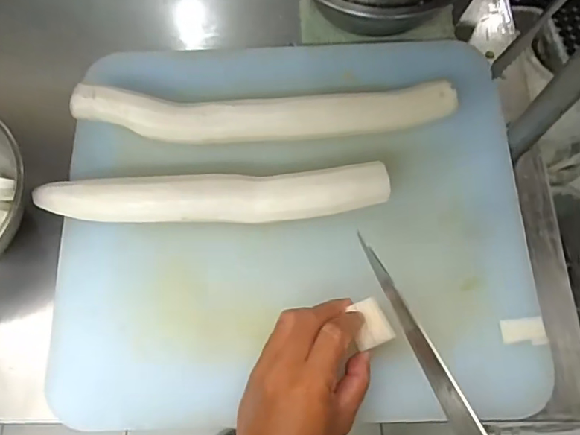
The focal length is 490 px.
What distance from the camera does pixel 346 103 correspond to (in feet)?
1.448

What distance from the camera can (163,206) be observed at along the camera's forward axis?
1.312ft

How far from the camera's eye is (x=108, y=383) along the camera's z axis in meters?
0.379

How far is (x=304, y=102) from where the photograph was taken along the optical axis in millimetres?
441

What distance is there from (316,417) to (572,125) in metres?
0.763

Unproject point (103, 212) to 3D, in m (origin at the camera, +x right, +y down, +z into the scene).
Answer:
(-0.152, -0.004, 0.399)

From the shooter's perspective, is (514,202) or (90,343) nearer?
(90,343)

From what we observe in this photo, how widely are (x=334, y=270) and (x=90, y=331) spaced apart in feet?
0.667

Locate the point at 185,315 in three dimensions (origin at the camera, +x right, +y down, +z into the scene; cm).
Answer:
(-8.5, 8.0, 40.0)

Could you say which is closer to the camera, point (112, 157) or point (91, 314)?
point (91, 314)

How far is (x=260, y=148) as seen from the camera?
1.506 feet

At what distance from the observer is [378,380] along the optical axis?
1.330 feet

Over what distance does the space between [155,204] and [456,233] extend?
254mm

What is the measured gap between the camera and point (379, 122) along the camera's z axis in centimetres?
43.2

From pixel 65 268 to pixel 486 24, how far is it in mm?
484

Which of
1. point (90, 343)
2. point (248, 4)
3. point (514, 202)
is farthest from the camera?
point (248, 4)

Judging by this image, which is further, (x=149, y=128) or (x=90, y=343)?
(x=149, y=128)

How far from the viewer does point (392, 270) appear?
414 millimetres

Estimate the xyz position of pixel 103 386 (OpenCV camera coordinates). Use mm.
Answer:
(-144, 130, 378)

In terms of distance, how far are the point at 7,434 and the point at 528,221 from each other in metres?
1.288

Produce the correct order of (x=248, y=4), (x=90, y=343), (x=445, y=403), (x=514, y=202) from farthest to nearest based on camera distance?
(x=248, y=4)
(x=514, y=202)
(x=90, y=343)
(x=445, y=403)

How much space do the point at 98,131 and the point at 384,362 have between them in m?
0.321

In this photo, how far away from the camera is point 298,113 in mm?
436
